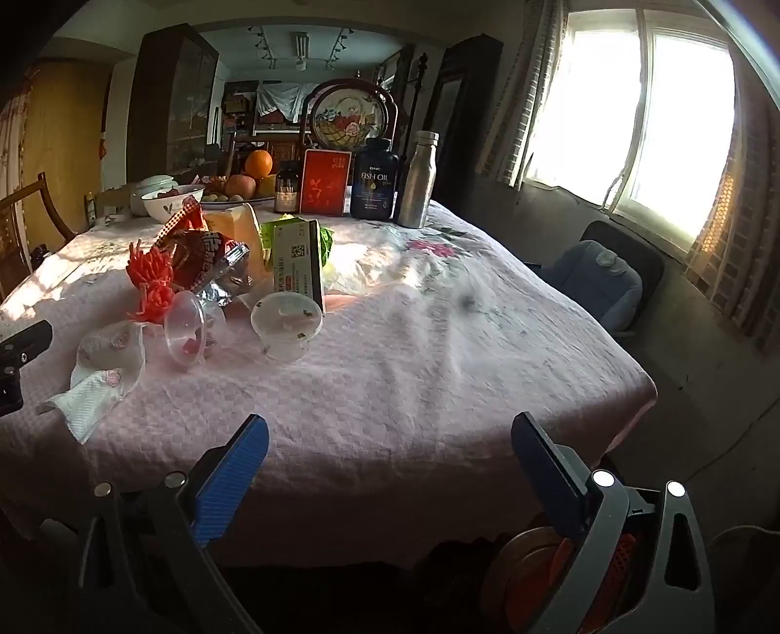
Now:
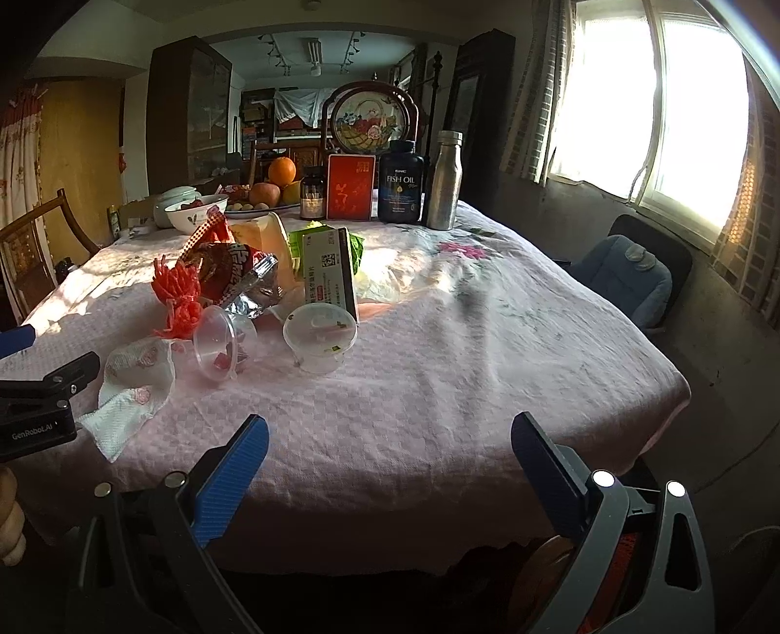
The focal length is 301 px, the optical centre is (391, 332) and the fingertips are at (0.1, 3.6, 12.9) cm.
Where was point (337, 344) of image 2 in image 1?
[303, 332]
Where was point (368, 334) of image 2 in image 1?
[334, 325]
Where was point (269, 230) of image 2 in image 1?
[242, 220]
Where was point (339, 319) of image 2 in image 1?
[306, 308]
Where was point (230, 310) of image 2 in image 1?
[201, 297]
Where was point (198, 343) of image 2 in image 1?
[169, 328]
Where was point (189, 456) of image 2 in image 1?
[157, 437]
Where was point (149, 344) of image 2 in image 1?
[122, 327]
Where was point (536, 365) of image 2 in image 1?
[499, 359]
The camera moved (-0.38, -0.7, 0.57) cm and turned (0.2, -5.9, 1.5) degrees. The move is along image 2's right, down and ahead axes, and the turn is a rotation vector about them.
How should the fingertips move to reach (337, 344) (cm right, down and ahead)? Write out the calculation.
Match in image 1: (303, 332)
Lens distortion: small
Without the rotation = (303, 332) rotated by (-0.2, 5.9, -1.5) degrees = (336, 335)
Disparity in y = 335 - 344 = -9 px, too small to triangulate
Depth ≈ 21.7 cm
Right of the camera = (x - centre x) * depth / focal length = (337 - 391) * 21.7 / 301 = -3.9 cm
Down from the camera = (y - centre y) * depth / focal length = (344 - 332) * 21.7 / 301 = 0.9 cm
Offset = (right, down, depth) - fingertips = (-3.9, 0.9, 21.7) - (0.1, 3.6, 12.9) = (-4.0, -2.7, 8.8) cm
Would the fingertips close on that exact spot? no
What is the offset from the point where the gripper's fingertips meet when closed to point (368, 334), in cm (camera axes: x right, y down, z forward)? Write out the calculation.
Match in image 1: (334, 325)
Lens distortion: small
Without the rotation = (334, 325) rotated by (-0.2, 5.9, -1.5) degrees = (365, 327)
Disparity in y = 327 - 334 = -7 px, too small to triangulate
Depth ≈ 27.0 cm
Right of the camera = (x - centre x) * depth / focal length = (368 - 391) * 27.0 / 301 = -2.1 cm
Down from the camera = (y - centre y) * depth / focal length = (334 - 332) * 27.0 / 301 = 0.2 cm
Offset = (right, down, depth) - fingertips = (-2.1, 0.2, 27.0) - (0.1, 3.6, 12.9) = (-2.2, -3.4, 14.1) cm
Would the fingertips close on that exact spot? no
